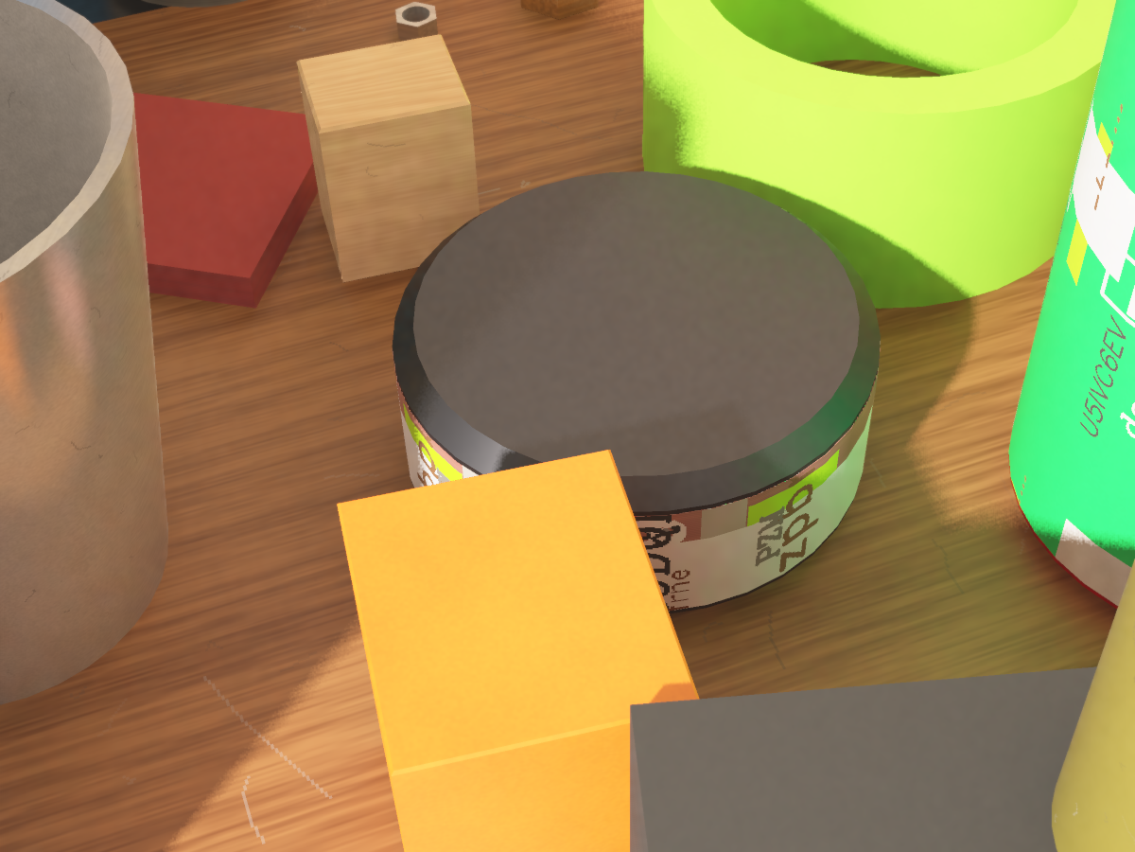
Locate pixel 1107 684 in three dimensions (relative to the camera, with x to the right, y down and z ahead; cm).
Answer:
(5.3, 2.6, 16.6)

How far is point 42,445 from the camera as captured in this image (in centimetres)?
24.0

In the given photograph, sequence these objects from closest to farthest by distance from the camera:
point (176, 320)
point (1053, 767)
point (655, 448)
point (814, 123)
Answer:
point (1053, 767) < point (655, 448) < point (814, 123) < point (176, 320)

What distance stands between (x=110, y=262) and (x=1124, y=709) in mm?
147

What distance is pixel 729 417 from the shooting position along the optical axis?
10.77 inches

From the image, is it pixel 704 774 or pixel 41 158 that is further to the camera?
pixel 41 158

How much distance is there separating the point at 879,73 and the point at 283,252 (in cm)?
14.7

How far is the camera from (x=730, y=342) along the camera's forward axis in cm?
28.6

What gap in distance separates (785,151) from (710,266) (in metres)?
0.036

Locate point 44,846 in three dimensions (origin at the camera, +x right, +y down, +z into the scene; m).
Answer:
(-0.081, 0.066, 0.262)

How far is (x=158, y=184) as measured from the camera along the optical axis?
1.188 feet

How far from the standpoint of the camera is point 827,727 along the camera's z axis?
0.198 m

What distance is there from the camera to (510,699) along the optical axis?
0.680 ft

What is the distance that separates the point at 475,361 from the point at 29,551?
3.07 inches

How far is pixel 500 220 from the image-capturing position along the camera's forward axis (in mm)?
309

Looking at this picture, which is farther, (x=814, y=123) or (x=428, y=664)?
(x=814, y=123)

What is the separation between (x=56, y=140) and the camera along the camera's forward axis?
271mm
